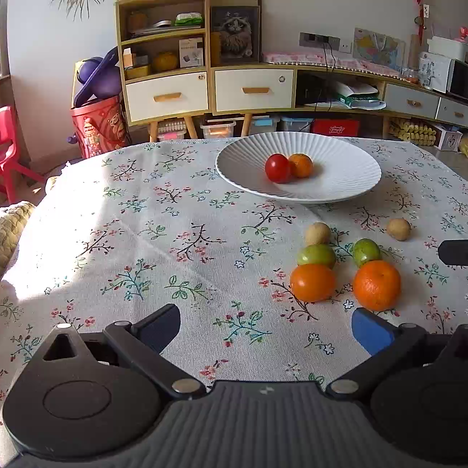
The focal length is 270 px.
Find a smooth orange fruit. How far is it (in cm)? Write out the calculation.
Location: (313, 282)
Edges: (289, 282), (335, 282)
Span in pixels = 335 − 289 = 46 px
True span ≈ 3.6 cm
Distance from the camera = focal length × true span / span in pixels = 270 × 3.6 / 46 = 21.1 cm
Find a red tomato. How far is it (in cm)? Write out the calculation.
Location: (277, 168)
Edges: (264, 168), (290, 168)
Span in pixels = 290 − 264 = 26 px
True span ≈ 3.3 cm
Distance from the camera = focal length × true span / span in pixels = 270 × 3.3 / 26 = 34.3 cm
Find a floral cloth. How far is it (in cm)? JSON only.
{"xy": [137, 229], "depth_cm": 27.1}
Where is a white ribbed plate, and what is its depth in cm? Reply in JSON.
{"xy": [345, 172], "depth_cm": 34.0}
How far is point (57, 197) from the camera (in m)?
0.310
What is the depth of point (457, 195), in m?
0.375
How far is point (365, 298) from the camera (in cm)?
19.3
